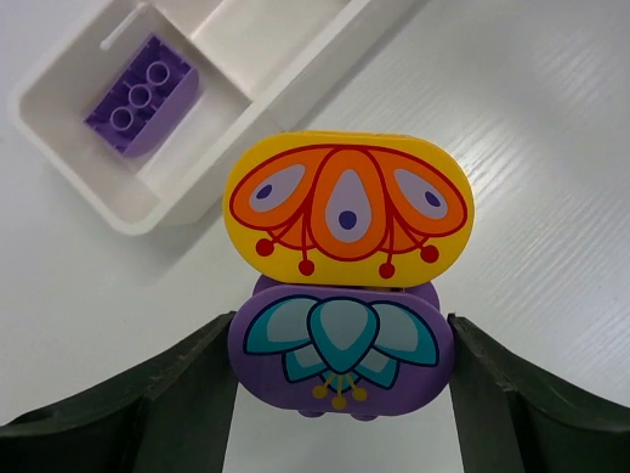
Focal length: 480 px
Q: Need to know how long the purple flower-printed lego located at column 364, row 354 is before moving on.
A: 62mm, roughly.
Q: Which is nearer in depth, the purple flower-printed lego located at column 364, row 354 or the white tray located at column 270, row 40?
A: The nearer one is the purple flower-printed lego.
